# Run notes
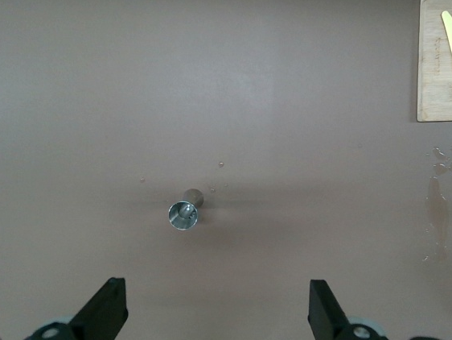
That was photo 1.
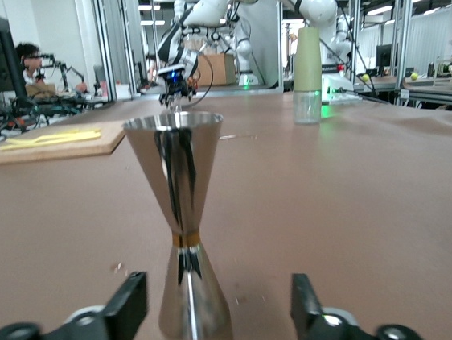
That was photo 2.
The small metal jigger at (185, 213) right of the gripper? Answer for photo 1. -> no
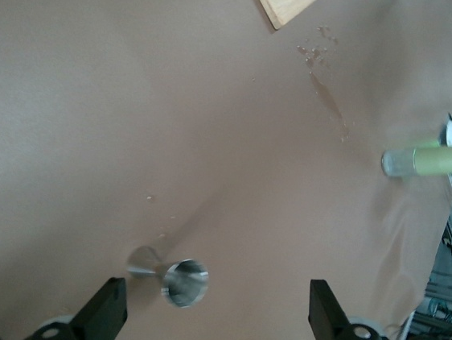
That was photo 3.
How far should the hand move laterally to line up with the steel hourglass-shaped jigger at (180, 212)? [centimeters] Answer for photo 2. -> left 1.7 cm
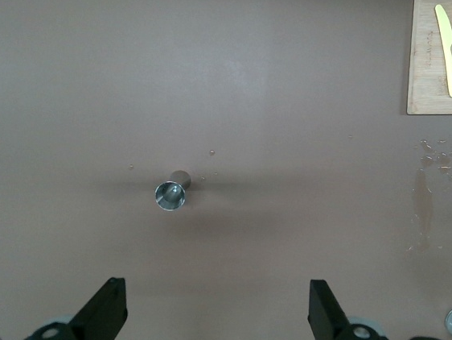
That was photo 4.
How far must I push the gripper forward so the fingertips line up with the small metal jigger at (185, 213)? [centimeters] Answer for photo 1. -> approximately 35.0 cm
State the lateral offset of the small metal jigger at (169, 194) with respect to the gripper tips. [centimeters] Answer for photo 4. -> left 10.5 cm
